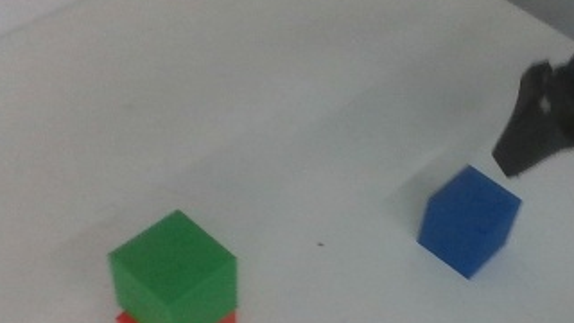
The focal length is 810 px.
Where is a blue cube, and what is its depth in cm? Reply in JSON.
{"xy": [472, 209], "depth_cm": 57.1}
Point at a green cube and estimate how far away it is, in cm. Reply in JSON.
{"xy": [173, 266], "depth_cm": 43.7}
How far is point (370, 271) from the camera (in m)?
0.593
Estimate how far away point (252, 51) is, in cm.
73.2
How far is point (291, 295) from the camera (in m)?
0.572
